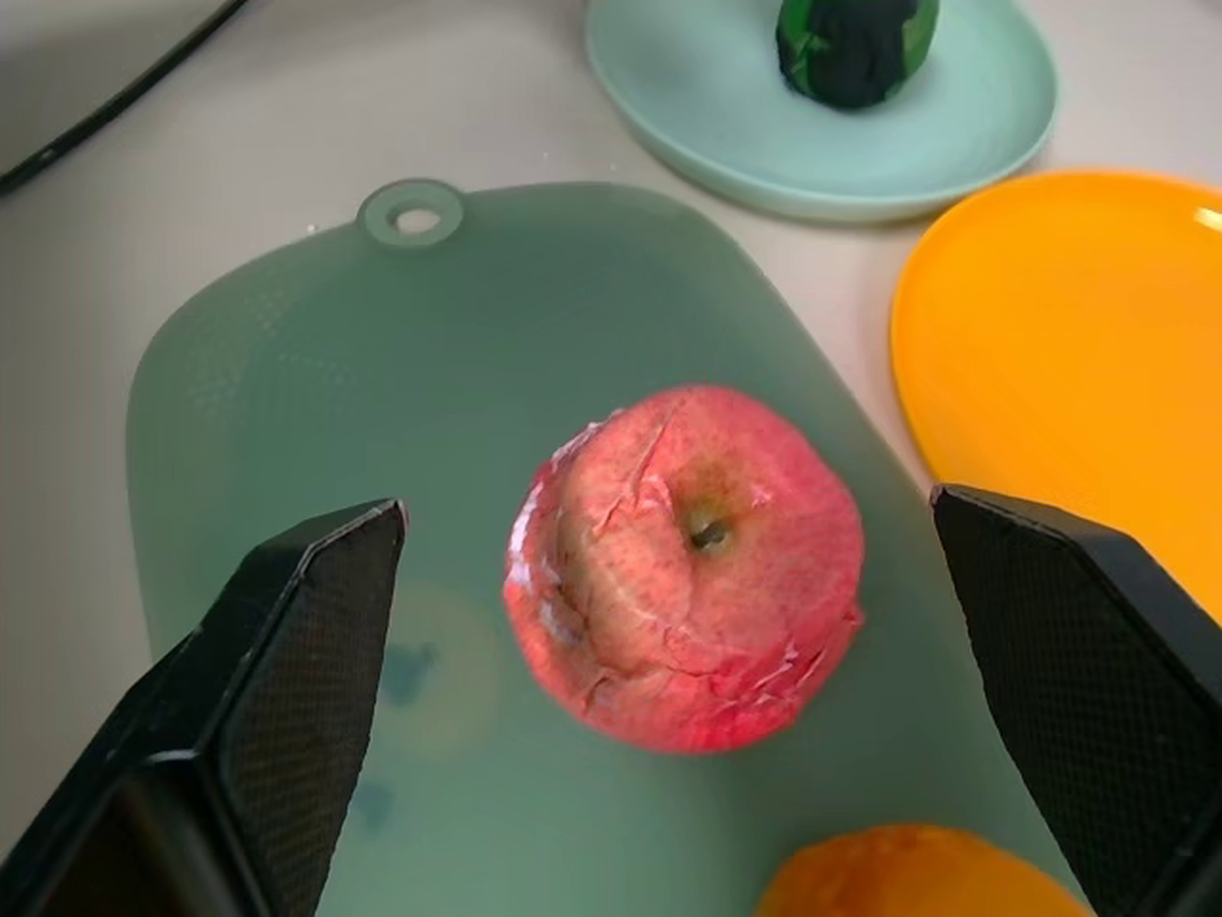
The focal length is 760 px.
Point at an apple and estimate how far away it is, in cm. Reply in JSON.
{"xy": [686, 564], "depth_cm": 14.9}
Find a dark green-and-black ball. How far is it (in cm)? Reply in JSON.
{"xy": [854, 41], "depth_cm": 29.6}
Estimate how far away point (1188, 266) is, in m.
0.285
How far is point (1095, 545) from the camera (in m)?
0.072
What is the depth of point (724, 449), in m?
0.160
